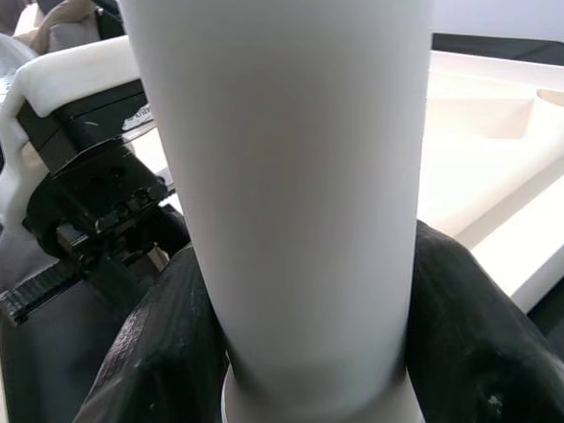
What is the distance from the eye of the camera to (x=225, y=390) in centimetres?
7.4

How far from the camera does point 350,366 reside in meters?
0.06

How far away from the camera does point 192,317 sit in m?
0.06

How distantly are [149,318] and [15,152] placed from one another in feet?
0.34

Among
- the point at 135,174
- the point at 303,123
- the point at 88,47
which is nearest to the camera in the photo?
the point at 303,123

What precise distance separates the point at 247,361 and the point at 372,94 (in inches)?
1.83

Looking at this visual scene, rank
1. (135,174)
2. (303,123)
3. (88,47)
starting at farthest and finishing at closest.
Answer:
(135,174), (88,47), (303,123)

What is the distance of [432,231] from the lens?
7.1 cm

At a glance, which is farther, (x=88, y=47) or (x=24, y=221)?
(x=24, y=221)

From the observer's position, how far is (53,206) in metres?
0.14

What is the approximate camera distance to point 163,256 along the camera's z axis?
0.553 feet

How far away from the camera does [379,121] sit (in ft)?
0.17

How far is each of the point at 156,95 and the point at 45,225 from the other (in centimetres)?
12.4

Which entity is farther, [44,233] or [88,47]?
[44,233]

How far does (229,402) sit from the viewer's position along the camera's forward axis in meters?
0.07

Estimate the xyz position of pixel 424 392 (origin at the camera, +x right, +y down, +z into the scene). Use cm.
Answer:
(2.3, 2.9, 6.3)

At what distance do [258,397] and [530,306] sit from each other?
182 mm

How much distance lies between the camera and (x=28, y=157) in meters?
0.13

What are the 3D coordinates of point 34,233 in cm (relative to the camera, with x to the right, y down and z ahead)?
(-10.1, 0.9, 15.4)

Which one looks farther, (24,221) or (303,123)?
(24,221)

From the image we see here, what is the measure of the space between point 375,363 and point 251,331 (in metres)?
0.02

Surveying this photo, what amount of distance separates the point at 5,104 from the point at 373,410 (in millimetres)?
124

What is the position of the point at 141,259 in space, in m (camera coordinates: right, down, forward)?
(-0.060, 0.021, 0.164)
